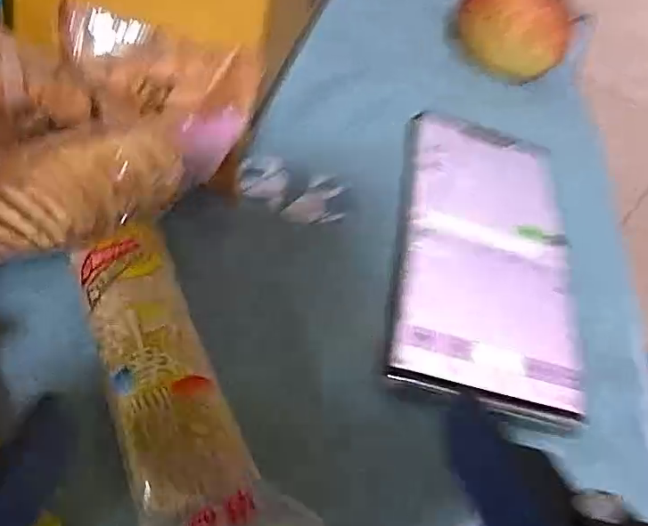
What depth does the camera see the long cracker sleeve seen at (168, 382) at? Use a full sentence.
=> The distance from the camera to the long cracker sleeve seen at (168, 382) is 13.3 cm.
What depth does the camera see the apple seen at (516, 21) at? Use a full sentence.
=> The distance from the camera to the apple seen at (516, 21) is 29.6 cm.
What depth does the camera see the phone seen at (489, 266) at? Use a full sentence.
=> The distance from the camera to the phone seen at (489, 266) is 20.4 cm.
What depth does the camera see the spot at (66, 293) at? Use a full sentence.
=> The distance from the camera to the spot at (66, 293) is 16.9 cm.
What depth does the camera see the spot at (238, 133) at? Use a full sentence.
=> The distance from the camera to the spot at (238, 133) is 17.8 cm.
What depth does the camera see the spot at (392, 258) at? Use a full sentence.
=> The distance from the camera to the spot at (392, 258) is 21.1 cm.
